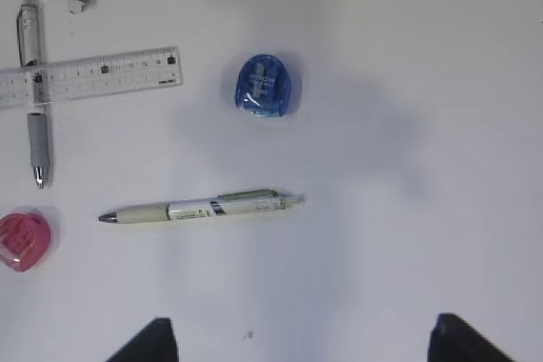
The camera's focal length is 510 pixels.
Prompt: 64 centimetres forward along the gripper axis — would that still leave it short of the ruler at pixel (76,78)?
Response: no

Prompt: how far left-right is the blue sharpener at pixel (262,84) relative to the hand
Roughly is fine.
Response: 2 centimetres left.

Prompt: In the wrist cam, what up/down offset separates the end effector's pointing axis from the ruler at pixel (76,78)? Roughly is fine.
Response: Nudge it 1 centimetre up.

Prompt: Ignoring left-right and up-down, how far ahead of the fingers along the gripper's axis is the blue sharpener at pixel (262,84)? Roughly is fine.
Response: Roughly 26 centimetres.

Prompt: The pink sharpener at pixel (18,239) closer than 18 centimetres to the fingertips?
Response: no

Prompt: Robot, how far forward along the gripper's axis is the pen at pixel (202,209) from your fingertips? Roughly is fine.
Response: Around 24 centimetres to go.

Prompt: In order to align with the ruler at pixel (76,78), should the arm translate left or right?
Response: Left, as far as I can tell.

